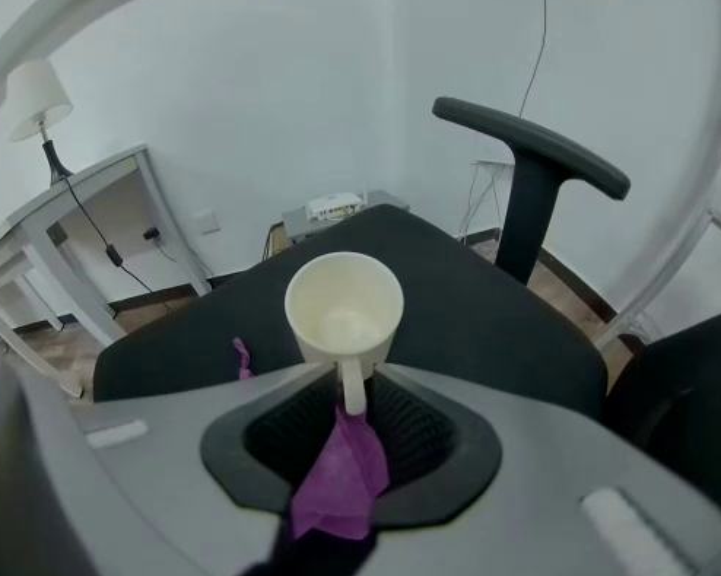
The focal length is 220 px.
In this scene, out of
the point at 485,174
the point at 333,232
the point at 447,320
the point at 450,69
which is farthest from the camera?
the point at 485,174

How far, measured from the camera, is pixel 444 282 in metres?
0.262

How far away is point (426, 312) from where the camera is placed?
238 millimetres

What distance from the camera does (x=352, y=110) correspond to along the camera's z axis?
63.2cm

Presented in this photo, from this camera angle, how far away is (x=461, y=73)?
21.50 inches

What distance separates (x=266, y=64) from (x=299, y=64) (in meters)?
0.111

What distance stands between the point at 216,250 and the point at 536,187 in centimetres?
107.3

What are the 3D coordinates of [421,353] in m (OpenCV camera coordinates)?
(0.058, 0.064, 0.209)

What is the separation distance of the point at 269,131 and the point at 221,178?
0.834ft

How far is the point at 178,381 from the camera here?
188 millimetres

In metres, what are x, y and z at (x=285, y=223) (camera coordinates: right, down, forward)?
(-0.259, -0.217, 0.708)

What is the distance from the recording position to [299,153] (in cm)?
69.7

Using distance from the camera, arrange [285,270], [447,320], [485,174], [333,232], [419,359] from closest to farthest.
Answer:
[419,359] < [447,320] < [285,270] < [333,232] < [485,174]

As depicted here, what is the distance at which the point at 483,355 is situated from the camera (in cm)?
20.3

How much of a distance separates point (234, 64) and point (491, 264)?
89.7 cm

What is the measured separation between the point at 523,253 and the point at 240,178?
878 mm

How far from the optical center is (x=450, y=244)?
29.9cm

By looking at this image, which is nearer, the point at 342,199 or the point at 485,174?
the point at 342,199

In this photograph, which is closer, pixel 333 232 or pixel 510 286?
pixel 510 286

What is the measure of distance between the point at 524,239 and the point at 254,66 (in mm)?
868

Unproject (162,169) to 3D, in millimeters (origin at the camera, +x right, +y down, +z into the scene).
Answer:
(-741, -414, 571)

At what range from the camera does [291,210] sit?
0.837 meters

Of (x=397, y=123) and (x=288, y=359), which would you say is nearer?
(x=288, y=359)
